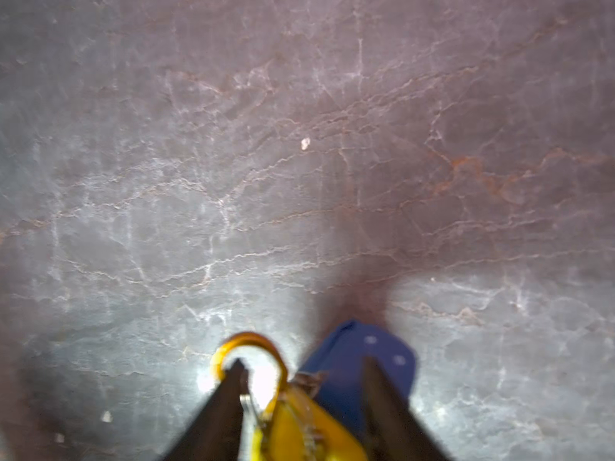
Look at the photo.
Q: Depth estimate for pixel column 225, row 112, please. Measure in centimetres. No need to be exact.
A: about 18 cm
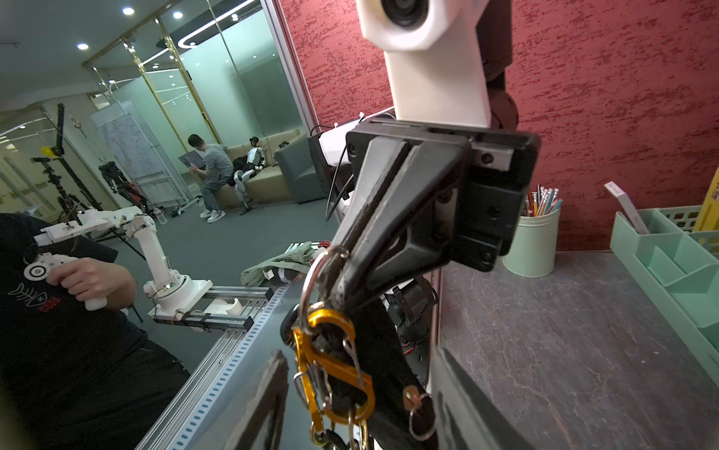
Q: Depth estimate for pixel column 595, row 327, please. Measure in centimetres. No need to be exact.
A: about 46 cm
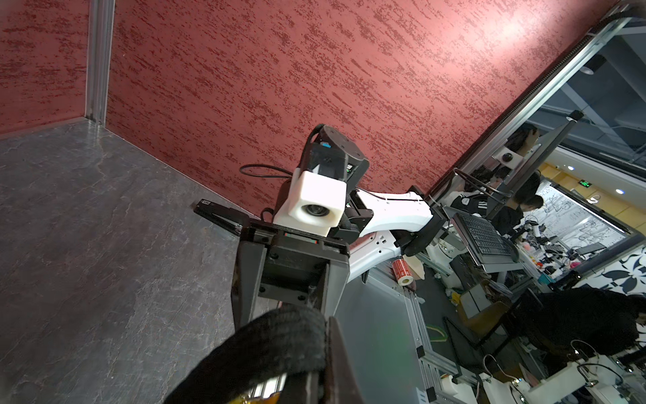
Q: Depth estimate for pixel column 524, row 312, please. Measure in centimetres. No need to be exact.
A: about 198 cm
